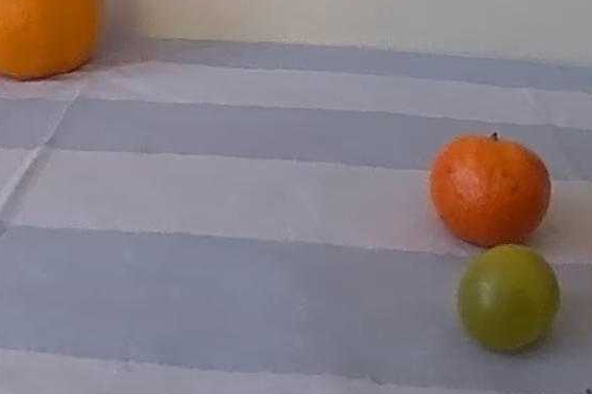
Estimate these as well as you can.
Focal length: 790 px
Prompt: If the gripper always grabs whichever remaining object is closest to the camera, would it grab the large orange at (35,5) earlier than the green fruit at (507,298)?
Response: No.

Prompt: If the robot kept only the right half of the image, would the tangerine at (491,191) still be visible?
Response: Yes.

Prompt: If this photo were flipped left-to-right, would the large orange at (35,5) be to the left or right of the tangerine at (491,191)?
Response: Right.

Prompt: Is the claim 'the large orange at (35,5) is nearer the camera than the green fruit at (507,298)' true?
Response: No.

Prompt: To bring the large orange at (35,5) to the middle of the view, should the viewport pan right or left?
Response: Left.

